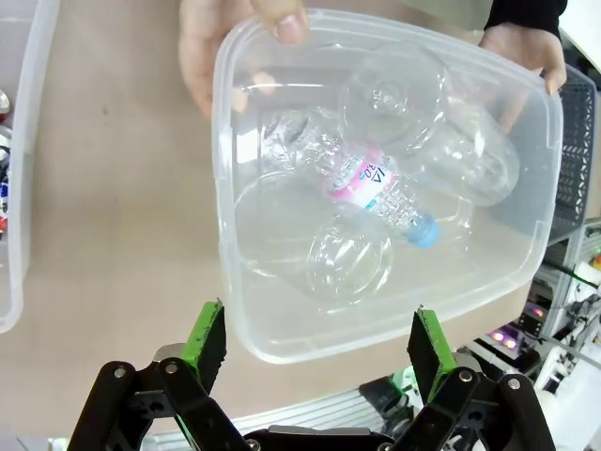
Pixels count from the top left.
Has the point at x=133, y=346 got more than 20 cm of space between it and the camera?
Answer: Yes.
what is distance of the point at x=42, y=178 to the camera
Answer: 27.2 cm.
Between the point at x=543, y=261 and the point at x=576, y=130, how far is it?
Answer: 130.0 cm.
Checking: how far is the point at x=176, y=80 from my camera right now?
Answer: 30.4 cm.
am i right that the point at x=133, y=320 is further from camera than the point at x=543, y=261
Answer: No.
